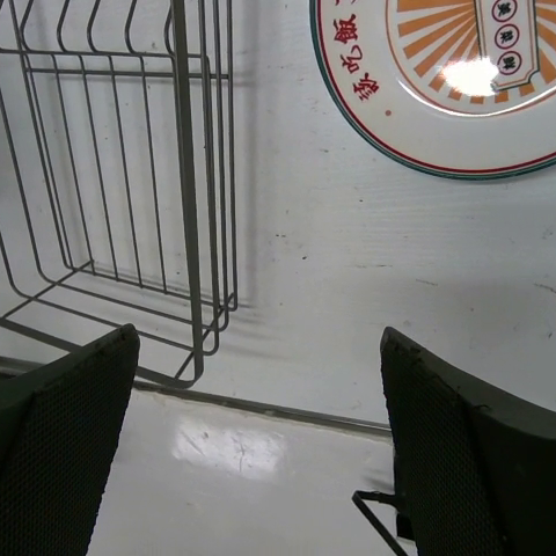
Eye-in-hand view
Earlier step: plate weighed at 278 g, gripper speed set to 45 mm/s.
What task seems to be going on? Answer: The gripper seems to be moving a plate to or from a wire dish rack.
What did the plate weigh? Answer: 278 g
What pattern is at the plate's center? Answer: It has orange rays spreading out like a sunburst.
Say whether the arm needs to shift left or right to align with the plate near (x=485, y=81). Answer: right
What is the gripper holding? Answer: The gripper is open and isn't holding anything.
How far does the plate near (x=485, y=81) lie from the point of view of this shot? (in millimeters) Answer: 267 millimetres
